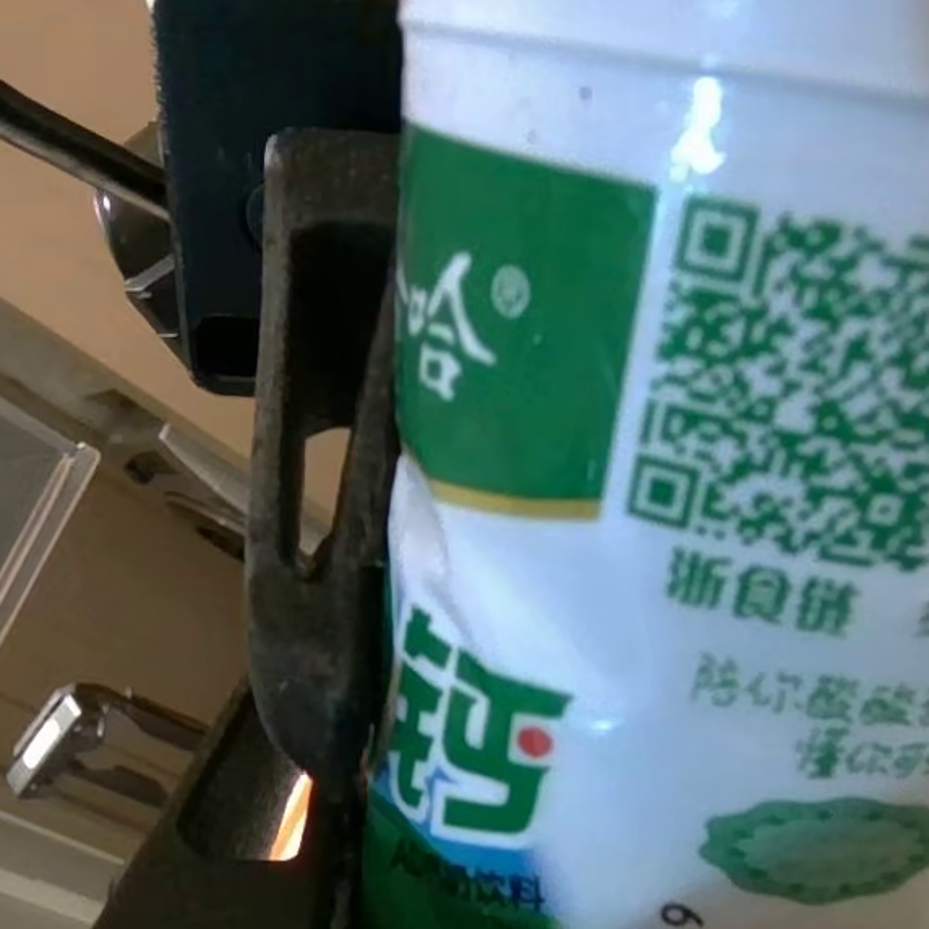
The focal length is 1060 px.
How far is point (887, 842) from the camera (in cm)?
6.2
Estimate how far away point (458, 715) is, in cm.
6.2
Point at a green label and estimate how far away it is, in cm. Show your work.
Position in the image: (521, 258)
Opposite edges: (470, 505), (532, 161)
Apparent size = √((532 − 470)² + (505 − 161)²) = 350 px
Physical size ≈ 1.7 cm
Distance = focal length × physical size / apparent size = 1060 × 1.7 / 350 = 5.1 cm
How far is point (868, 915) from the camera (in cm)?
6.5
